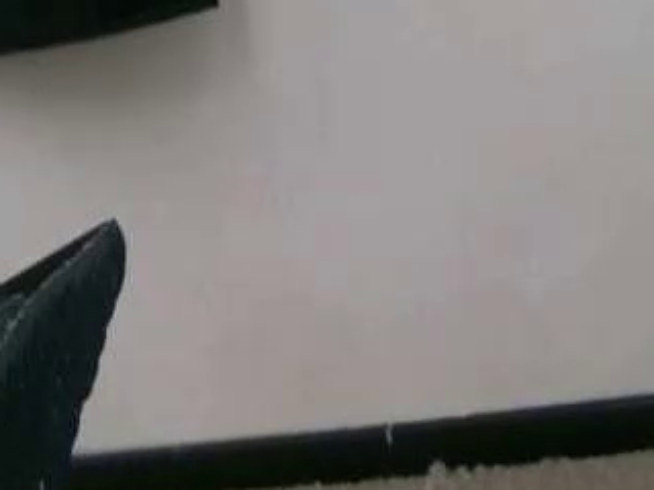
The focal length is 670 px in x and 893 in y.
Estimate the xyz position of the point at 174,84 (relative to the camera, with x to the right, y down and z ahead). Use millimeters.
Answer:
(-132, -104, 573)

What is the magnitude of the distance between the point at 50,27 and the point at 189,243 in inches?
7.68

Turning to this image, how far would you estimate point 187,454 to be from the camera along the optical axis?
743mm

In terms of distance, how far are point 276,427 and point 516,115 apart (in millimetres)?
358

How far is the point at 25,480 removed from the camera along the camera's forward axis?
0.083 metres

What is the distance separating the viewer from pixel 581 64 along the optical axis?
0.527 meters

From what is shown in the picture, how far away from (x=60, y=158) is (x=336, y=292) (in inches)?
10.78

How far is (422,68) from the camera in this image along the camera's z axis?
54.2 cm

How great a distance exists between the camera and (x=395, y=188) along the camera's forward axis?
58.8cm

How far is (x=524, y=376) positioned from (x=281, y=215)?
10.59 inches

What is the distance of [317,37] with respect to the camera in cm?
54.1

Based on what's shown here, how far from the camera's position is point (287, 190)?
23.73 inches

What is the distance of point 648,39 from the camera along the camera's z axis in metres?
0.514

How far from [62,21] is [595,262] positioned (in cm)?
48.0

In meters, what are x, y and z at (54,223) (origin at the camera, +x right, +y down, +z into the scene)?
(-0.264, -0.016, 0.641)

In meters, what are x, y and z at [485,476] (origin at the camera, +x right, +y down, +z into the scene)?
(0.167, 0.183, 0.695)

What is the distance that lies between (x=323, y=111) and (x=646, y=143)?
0.897 ft

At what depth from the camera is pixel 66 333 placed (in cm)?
9.3
